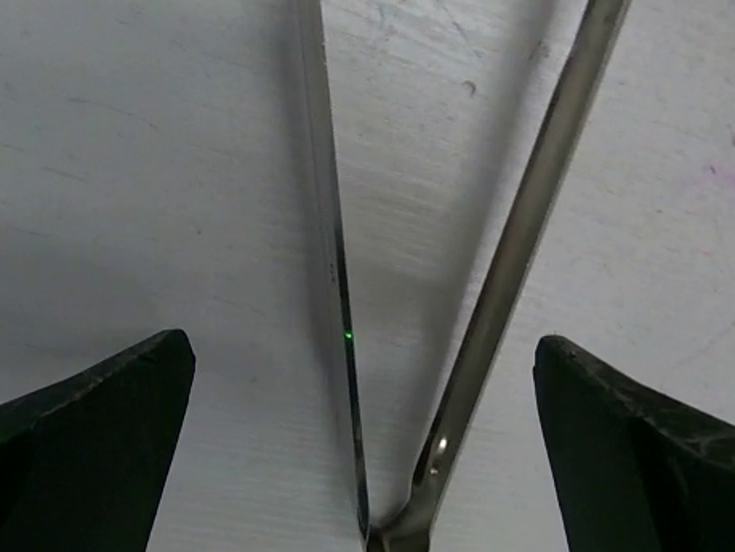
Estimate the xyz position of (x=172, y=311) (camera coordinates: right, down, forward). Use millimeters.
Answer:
(-52, 9, 170)

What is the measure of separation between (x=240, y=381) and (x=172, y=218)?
0.05 m

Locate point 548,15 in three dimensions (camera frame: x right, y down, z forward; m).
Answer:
(0.046, -0.066, 0.158)

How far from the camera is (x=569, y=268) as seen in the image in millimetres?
183

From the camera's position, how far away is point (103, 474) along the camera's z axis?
0.11 m

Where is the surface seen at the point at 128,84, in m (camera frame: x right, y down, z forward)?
(-0.057, -0.046, 0.150)

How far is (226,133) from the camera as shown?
0.16 meters

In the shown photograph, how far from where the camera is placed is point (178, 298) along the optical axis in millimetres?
169

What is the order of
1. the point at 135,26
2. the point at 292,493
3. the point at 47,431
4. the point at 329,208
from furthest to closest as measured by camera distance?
the point at 292,493 > the point at 329,208 > the point at 135,26 > the point at 47,431

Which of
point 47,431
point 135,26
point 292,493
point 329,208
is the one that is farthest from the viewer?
point 292,493

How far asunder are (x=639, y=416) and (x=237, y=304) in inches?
4.39

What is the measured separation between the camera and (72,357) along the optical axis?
0.17m

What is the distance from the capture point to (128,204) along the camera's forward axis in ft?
0.52

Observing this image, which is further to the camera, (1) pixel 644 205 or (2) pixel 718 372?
(2) pixel 718 372

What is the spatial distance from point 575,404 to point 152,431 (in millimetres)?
85

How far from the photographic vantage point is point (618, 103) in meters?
0.17

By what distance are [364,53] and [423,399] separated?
10.1 cm

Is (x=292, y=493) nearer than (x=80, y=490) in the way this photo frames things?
No

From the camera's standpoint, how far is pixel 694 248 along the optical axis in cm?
18.7

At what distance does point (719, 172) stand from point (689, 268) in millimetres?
30

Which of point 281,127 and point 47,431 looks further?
point 281,127

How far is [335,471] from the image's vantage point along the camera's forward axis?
0.640 ft

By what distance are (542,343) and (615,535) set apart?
0.05 metres
